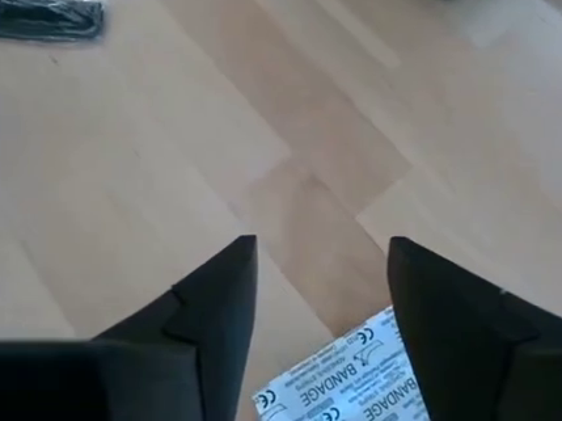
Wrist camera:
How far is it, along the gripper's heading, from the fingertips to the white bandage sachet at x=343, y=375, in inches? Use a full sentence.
For the fingertips to be even with the white bandage sachet at x=343, y=375, the arm must advance 2.3 inches.
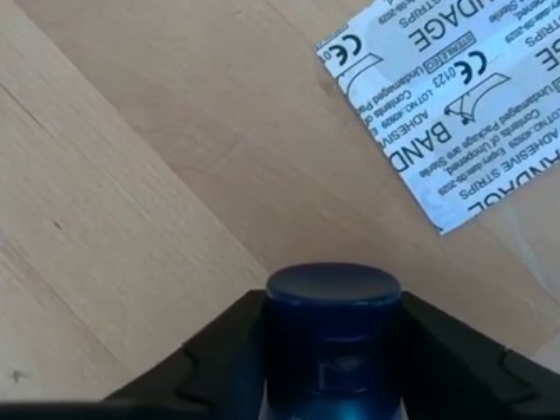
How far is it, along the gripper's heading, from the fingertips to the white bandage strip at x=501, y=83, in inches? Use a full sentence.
For the fingertips to be even with the white bandage strip at x=501, y=83, the arm must advance 0.6 inches.
